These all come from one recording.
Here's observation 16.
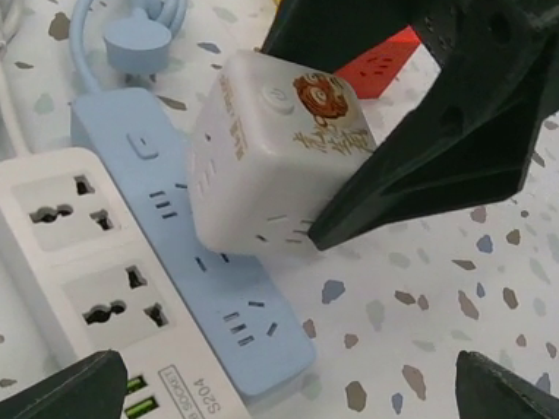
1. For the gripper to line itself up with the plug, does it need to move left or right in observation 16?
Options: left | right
left
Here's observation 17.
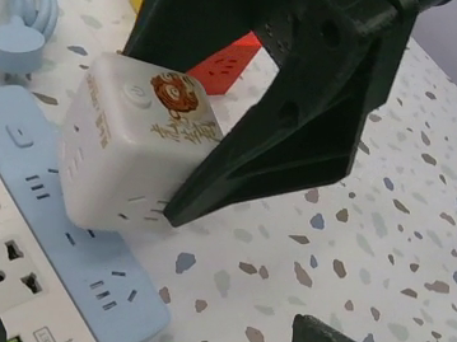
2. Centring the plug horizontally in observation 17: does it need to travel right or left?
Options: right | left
right
